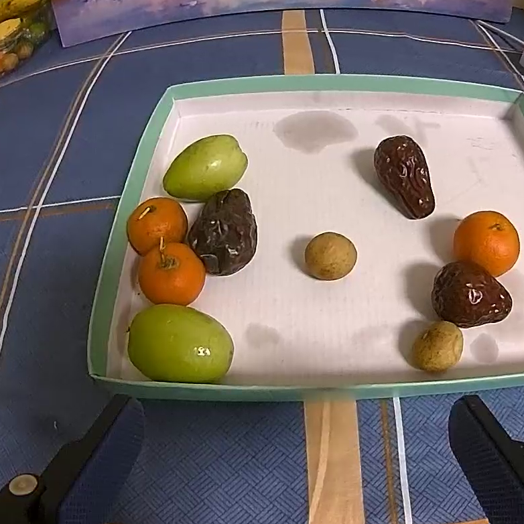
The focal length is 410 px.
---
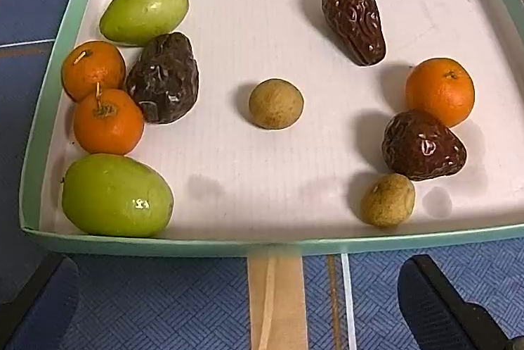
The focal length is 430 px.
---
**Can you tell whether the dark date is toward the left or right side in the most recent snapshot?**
Left

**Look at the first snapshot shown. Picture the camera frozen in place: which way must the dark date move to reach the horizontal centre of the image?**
Left

